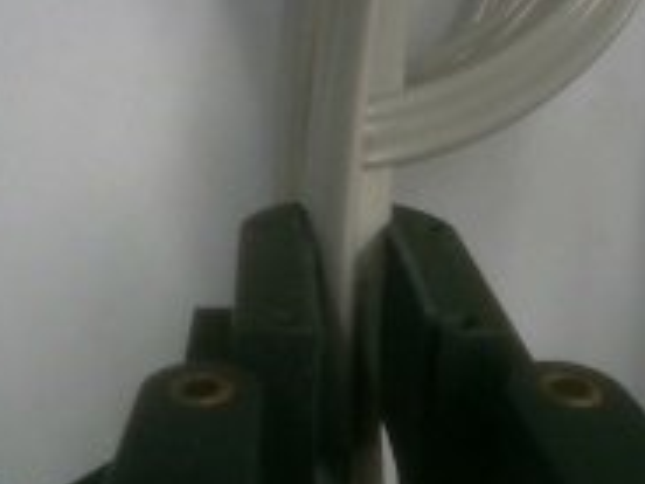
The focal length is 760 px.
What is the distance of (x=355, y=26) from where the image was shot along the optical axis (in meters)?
0.092

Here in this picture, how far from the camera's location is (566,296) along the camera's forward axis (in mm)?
151

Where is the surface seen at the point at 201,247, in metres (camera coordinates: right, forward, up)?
(-0.021, 0.129, -0.001)

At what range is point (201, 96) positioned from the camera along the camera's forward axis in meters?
0.134

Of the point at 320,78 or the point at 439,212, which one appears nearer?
the point at 320,78

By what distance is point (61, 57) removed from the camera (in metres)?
0.127

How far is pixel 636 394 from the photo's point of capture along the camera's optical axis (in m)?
0.152

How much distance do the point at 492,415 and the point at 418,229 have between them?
0.026 m

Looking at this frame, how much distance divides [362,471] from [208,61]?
0.257 ft

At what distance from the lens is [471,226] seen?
0.481 feet

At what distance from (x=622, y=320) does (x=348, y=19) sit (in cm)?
9.2

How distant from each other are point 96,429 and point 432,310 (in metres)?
0.066

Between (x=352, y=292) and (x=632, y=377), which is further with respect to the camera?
(x=632, y=377)

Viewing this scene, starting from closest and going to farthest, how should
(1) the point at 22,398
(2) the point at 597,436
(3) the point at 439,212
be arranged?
(2) the point at 597,436
(1) the point at 22,398
(3) the point at 439,212

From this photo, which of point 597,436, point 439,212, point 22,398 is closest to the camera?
point 597,436

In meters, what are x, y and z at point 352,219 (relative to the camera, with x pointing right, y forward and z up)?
(0.003, 0.092, 0.003)

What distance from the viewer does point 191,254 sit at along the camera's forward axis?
128mm

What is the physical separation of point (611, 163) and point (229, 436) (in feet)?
0.399

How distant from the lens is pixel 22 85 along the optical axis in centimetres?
12.4

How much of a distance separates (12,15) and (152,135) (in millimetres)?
31

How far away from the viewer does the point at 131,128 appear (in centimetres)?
12.9

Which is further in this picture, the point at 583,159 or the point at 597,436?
the point at 583,159

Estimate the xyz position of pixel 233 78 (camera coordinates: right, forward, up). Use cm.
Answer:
(-1.6, 13.6, 3.0)
